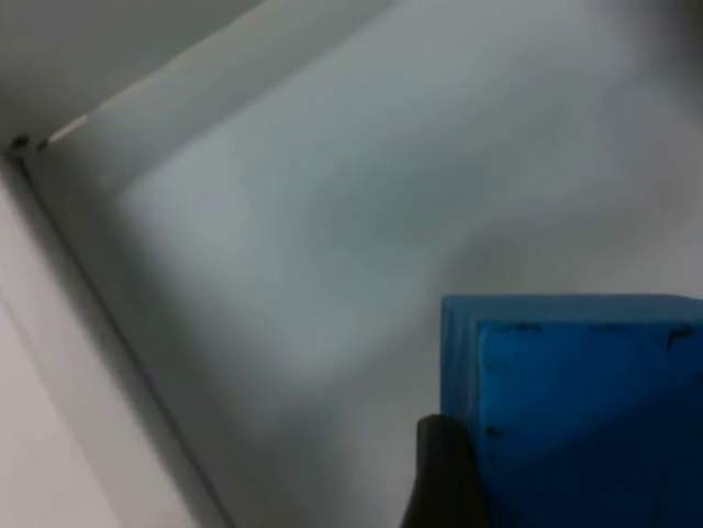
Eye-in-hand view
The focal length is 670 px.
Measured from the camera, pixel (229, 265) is 8.1 inches away.
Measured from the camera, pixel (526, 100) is 8.6 inches away.
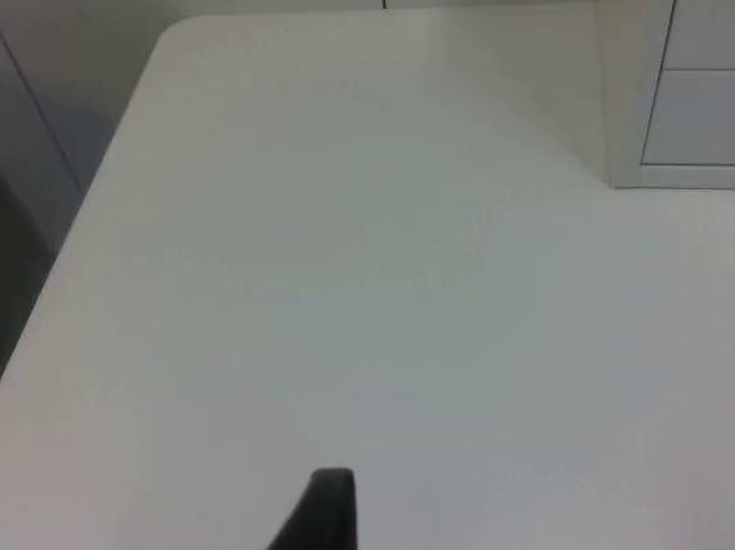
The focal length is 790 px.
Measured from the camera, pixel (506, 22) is 28.8 inches away.
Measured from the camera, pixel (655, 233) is 21.0 inches away.
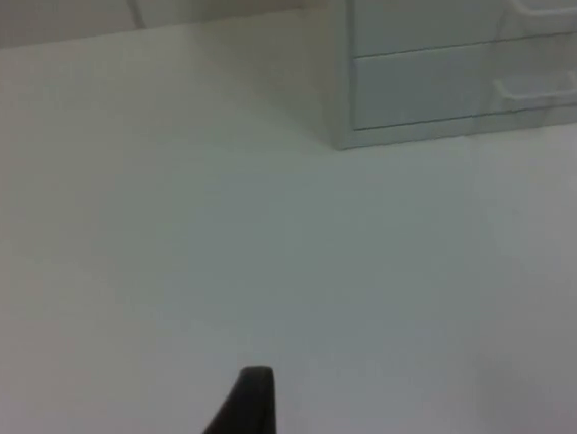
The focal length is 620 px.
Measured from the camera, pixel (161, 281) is 19.2 inches away.
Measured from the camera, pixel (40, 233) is 20.9 inches away.
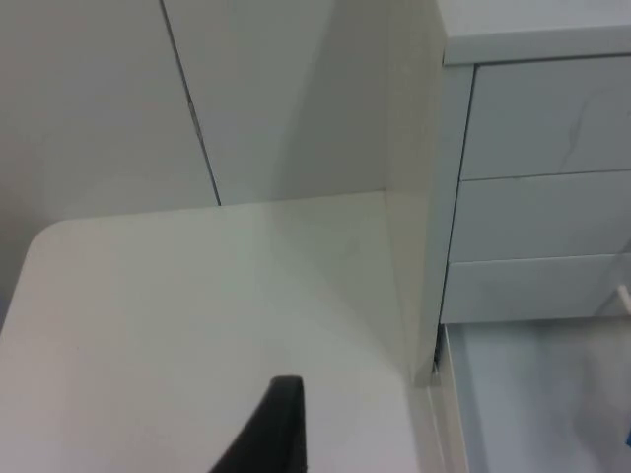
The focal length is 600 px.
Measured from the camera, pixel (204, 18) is 20.9 inches away.
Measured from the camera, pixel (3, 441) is 20.8 inches away.
